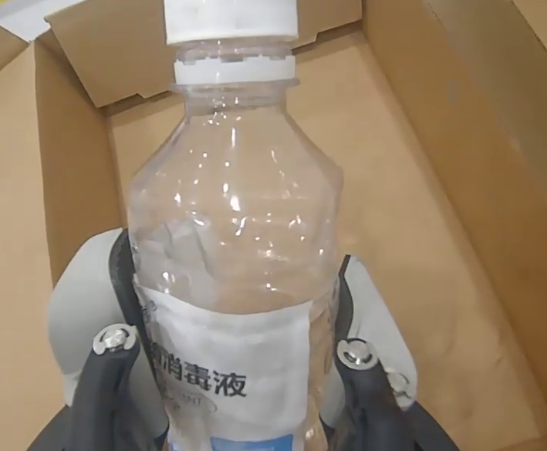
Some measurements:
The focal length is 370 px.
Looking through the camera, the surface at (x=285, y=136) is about 10.0 centimeters away.
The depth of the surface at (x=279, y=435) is 10.2 centimeters.
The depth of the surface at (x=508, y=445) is 17.7 centimeters.
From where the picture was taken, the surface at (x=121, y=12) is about 23.3 centimeters away.
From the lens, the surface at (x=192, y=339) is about 9.2 centimeters away.
